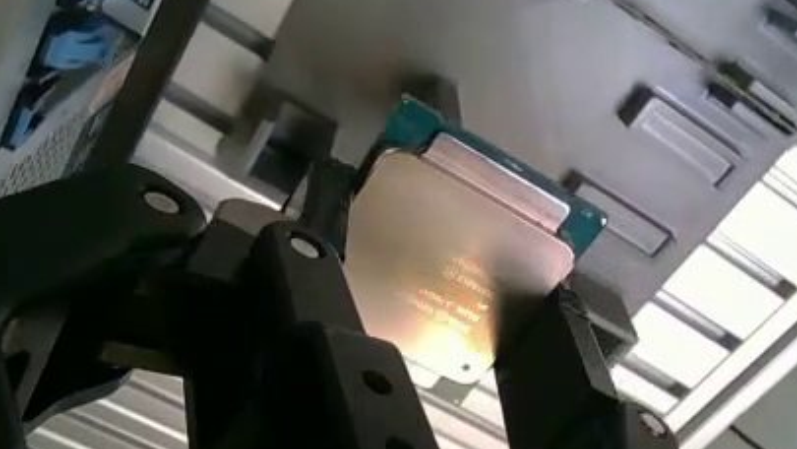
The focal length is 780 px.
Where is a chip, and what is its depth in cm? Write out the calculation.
Pixel: (457, 260)
Endpoints: (352, 185), (523, 297)
Apparent size = √((523 − 352)² + (297 − 185)²) = 204 px
Real size ≈ 3.7 cm
Distance from the camera = focal length × real size ÷ apparent size = 780 × 3.7 ÷ 204 = 14.1 cm
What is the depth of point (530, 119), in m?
0.34
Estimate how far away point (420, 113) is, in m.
0.13
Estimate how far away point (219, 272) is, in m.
0.10
